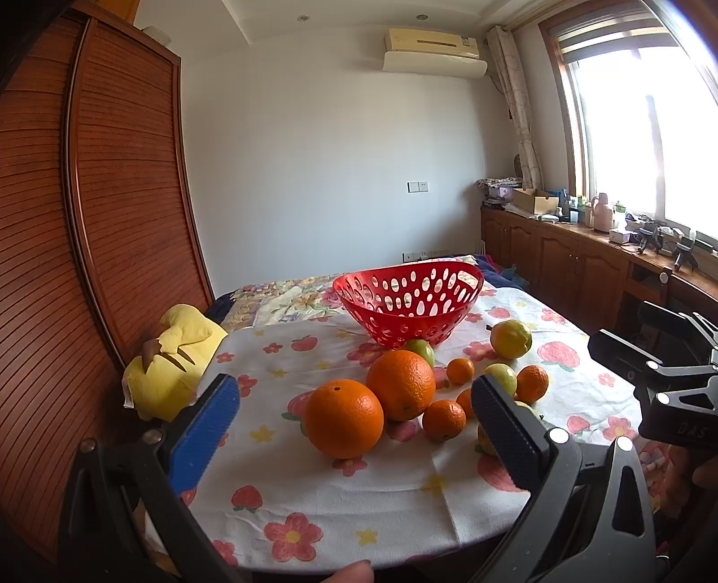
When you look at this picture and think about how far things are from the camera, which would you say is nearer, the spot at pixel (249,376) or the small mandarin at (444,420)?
The small mandarin at (444,420).
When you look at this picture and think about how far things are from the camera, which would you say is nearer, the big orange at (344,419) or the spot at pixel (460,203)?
The big orange at (344,419).
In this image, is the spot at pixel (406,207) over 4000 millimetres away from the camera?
Nope.
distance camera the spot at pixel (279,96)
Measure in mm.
1666 millimetres.
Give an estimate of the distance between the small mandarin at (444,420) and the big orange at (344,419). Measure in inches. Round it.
Close to 4 inches.
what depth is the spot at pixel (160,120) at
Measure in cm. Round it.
Looks like 77 centimetres.
